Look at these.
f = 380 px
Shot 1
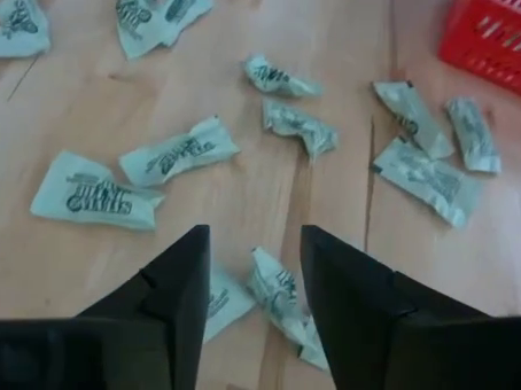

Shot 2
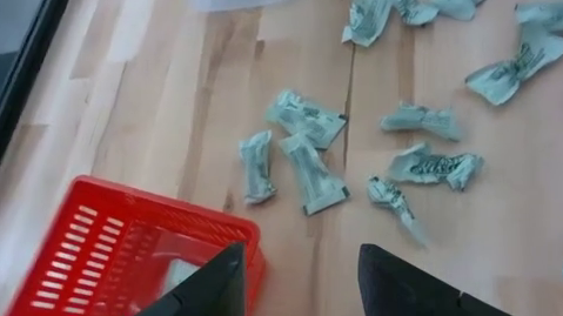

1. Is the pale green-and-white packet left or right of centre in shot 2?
right
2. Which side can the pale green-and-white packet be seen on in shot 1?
right
